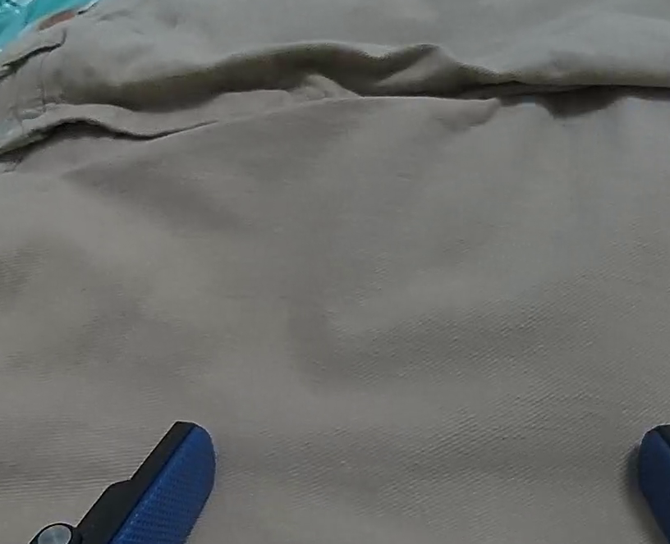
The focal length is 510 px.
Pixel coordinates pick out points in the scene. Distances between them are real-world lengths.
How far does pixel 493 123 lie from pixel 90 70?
16.6 cm

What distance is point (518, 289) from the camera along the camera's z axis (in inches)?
4.44

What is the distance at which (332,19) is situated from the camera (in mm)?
232

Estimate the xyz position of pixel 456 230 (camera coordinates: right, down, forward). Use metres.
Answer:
(0.031, -0.011, 0.127)

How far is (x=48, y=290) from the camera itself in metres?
0.123

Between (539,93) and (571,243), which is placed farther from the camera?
(539,93)

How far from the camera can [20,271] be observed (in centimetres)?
12.7

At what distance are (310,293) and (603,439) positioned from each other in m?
0.076

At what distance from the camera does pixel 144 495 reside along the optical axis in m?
0.080

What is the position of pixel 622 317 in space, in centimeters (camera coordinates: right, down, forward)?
(6.5, 1.0, 10.3)

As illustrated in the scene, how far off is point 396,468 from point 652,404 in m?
0.056

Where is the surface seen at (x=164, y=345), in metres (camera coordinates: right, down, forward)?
(-0.043, 0.018, 0.122)

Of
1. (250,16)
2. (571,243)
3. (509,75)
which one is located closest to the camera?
(571,243)

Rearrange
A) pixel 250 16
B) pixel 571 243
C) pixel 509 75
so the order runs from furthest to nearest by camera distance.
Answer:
pixel 250 16, pixel 509 75, pixel 571 243

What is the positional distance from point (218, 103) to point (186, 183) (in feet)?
0.154

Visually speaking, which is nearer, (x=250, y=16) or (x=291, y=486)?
(x=291, y=486)

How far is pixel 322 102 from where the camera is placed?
0.165 meters

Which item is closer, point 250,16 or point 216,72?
point 216,72

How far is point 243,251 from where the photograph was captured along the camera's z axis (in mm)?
137

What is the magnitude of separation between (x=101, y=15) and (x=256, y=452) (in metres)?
0.219

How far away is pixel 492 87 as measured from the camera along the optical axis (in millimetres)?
171

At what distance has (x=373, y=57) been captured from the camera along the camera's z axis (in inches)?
6.95

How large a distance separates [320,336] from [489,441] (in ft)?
0.150
